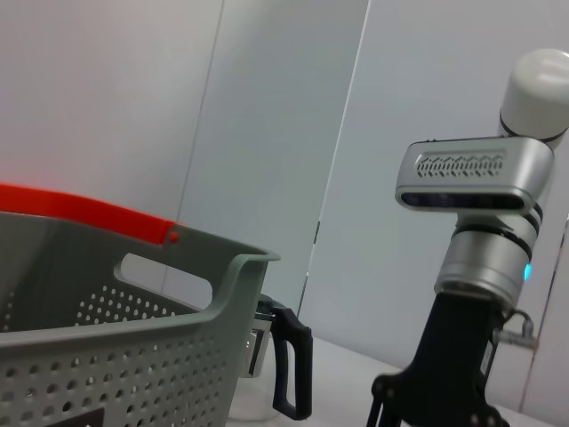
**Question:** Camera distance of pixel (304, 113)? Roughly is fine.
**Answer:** 0.85 meters.

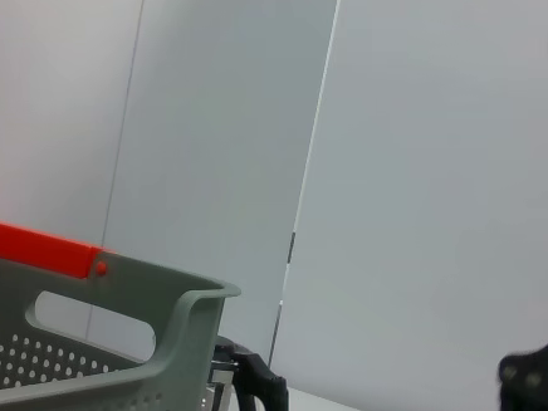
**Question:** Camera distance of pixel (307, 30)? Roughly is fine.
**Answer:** 0.95 meters.

